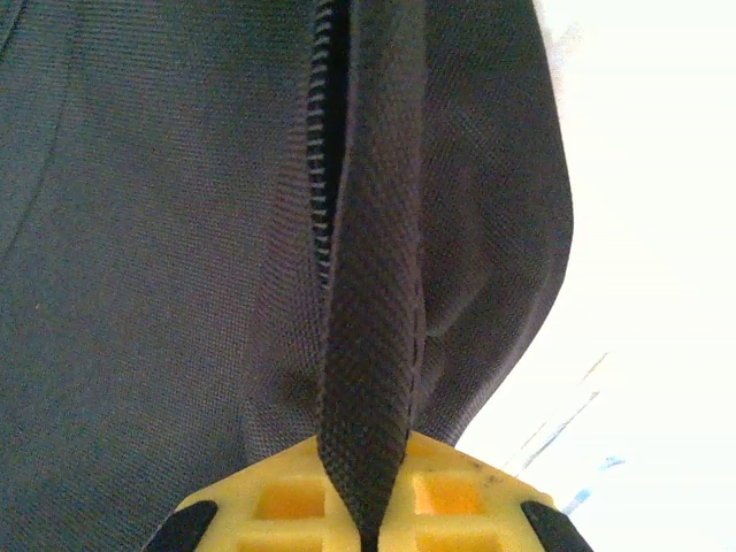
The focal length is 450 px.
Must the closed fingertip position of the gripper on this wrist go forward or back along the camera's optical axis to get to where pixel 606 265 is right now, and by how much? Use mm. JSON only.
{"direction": "forward", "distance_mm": 67}

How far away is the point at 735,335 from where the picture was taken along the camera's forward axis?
149mm

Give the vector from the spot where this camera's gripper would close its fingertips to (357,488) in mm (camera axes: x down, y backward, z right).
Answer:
(-5, 28, -2)

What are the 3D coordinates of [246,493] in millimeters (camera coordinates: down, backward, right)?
(31, -66, -18)

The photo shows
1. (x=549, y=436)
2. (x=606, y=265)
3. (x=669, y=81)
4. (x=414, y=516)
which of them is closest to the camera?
(x=414, y=516)

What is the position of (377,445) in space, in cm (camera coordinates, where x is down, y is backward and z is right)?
(2.6, -7.1, 0.2)

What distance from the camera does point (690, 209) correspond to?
0.477ft

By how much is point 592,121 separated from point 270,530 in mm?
154

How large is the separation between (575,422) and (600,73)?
128 mm

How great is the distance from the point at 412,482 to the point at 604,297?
0.125 m

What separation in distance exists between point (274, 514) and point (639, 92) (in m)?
0.158

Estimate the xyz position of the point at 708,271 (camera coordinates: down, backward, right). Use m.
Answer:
(-0.003, -0.148, 0.113)

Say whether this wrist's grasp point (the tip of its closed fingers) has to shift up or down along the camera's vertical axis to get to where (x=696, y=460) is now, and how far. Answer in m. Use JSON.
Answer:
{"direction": "down", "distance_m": 0.029}

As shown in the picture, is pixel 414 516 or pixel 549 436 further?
pixel 549 436

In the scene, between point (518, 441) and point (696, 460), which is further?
point (518, 441)

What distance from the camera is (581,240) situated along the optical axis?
16.1cm

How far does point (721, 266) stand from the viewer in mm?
146

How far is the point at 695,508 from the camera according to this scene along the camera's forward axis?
165mm

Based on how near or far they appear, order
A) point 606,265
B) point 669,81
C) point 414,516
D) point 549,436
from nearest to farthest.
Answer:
point 414,516, point 669,81, point 606,265, point 549,436

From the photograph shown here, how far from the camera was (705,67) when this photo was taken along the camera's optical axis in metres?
0.135

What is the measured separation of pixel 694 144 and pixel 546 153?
0.151 ft

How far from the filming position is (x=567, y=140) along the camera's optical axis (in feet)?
0.509

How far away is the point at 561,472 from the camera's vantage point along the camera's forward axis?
18.4 cm

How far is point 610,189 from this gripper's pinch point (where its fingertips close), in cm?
12.2

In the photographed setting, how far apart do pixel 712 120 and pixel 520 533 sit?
144 mm

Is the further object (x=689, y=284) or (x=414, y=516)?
(x=689, y=284)

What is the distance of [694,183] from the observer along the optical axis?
14.3cm
